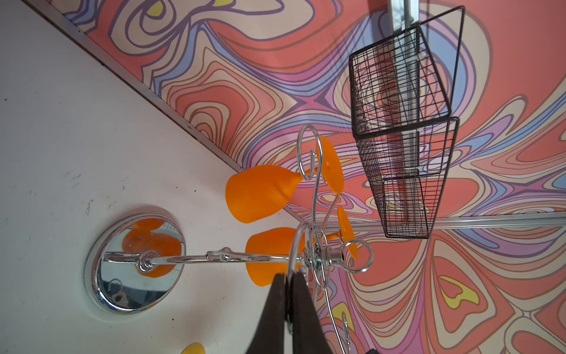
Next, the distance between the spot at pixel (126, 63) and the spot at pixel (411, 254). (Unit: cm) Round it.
approximately 103 centimeters
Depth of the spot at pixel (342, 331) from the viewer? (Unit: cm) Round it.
approximately 78 centimeters
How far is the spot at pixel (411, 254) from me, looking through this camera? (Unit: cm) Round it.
approximately 79 centimeters
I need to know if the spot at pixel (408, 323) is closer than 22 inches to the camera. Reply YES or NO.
NO
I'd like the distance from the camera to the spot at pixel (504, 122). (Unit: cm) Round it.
approximately 41 centimeters
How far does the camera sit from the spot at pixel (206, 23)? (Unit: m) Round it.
approximately 0.32 meters
